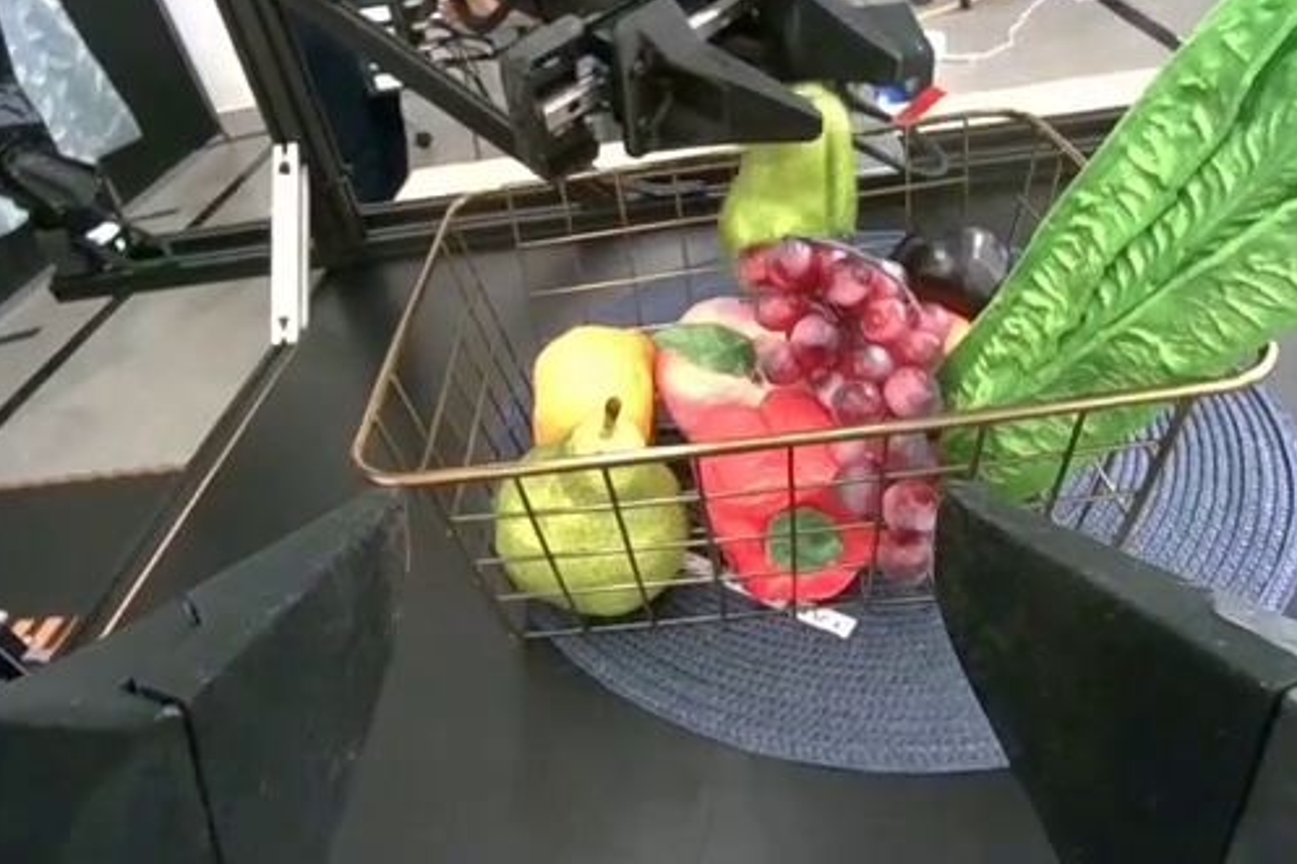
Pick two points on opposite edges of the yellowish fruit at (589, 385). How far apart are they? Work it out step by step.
Real size ≈ 5.2 cm
Edges: (533, 385), (653, 385)
Size in pixels = 653 − 533 = 120 px
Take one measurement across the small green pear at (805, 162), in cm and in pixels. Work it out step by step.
Real size ≈ 4.8 cm
Edges: (735, 178), (857, 152)
Size in pixels = √((857 − 735)² + (178 − 152)²) = 125 px
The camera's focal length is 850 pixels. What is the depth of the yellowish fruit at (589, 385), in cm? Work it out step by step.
Distance = focal length × real size / size in pixels = 850 × 5.2 / 120 = 36.8 cm
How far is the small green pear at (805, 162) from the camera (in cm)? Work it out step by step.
Distance = focal length × real size / size in pixels = 850 × 4.8 / 125 = 32.6 cm
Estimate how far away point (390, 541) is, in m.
0.098
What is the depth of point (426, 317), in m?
0.590
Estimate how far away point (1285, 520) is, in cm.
33.5
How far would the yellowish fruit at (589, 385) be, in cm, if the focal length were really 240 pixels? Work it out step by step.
Distance = focal length × real size / size in pixels = 240 × 5.2 / 120 = 10.4 cm
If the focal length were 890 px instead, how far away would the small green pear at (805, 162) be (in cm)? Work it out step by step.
Distance = focal length × real size / size in pixels = 890 × 4.8 / 125 = 34.2 cm
